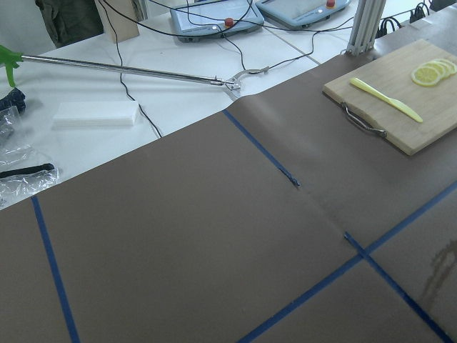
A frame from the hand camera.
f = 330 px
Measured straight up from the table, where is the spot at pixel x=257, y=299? It's 0.000 m up.
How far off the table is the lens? It's 0.473 m up.
